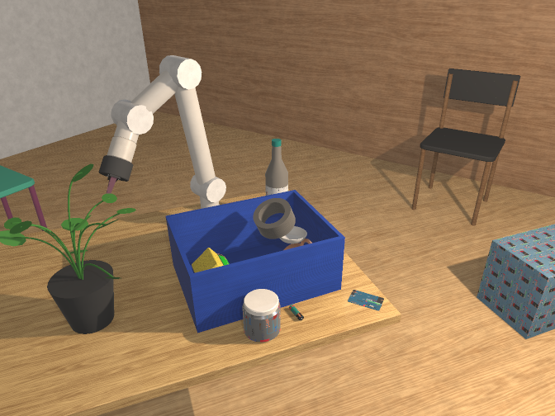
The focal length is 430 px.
camera to the jar at pixel (261, 315) distance pls
(1) 0.69 m
(2) 0.49 m
(3) 0.97 m
(4) 1.37 m
=> 3
What's the distance from my viewpoint to the card at pixel (366, 300)?
(1) 0.54 m
(2) 1.14 m
(3) 2.41 m
(4) 0.25 m
=> 2
distance camera the bowl at pixel (295, 235)
(1) 2.45 m
(2) 1.23 m
=> 2
Please tell me the depth of point (319, 235) as seen from the camera.
(1) 1.21 m
(2) 5.24 m
(3) 2.52 m
=> 1
Nearer to camera: point (253, 336), or point (252, 213)?
(1) point (253, 336)
(2) point (252, 213)
=> 1
